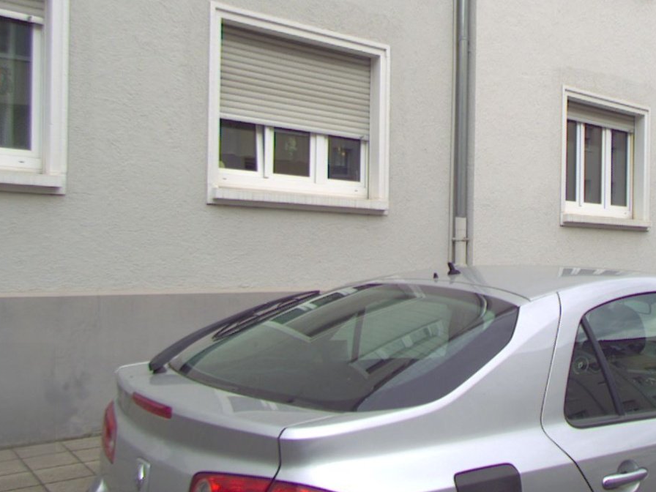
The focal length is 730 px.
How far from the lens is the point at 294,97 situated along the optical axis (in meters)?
6.80

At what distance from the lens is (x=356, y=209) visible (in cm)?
697

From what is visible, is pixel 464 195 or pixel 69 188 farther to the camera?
pixel 464 195

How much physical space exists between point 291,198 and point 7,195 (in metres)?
2.19

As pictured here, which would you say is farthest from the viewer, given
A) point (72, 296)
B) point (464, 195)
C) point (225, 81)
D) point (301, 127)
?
point (464, 195)

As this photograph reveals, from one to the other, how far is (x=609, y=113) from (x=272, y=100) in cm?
474

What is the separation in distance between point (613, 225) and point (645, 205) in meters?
0.82

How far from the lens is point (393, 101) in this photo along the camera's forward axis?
7215 millimetres

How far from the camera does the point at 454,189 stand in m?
7.64

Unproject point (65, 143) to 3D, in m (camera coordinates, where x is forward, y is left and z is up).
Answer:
(5.61, 1.87, 0.71)

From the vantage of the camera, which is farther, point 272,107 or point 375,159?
point 375,159

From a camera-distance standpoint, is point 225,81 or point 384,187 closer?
point 225,81

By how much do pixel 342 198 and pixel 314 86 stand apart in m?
1.06

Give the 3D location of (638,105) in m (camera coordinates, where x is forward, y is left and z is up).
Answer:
(9.17, -4.11, 1.79)

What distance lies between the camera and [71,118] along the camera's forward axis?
564 centimetres

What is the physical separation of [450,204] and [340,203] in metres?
1.42

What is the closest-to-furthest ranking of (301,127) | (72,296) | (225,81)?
(72,296), (225,81), (301,127)

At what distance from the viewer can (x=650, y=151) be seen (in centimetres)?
926

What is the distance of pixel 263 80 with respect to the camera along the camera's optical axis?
6.66 metres

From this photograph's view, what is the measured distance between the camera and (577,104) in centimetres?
870

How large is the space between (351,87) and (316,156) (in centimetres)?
76

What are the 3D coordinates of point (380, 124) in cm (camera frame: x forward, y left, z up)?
(716, -54, 115)

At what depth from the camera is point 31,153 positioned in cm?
572
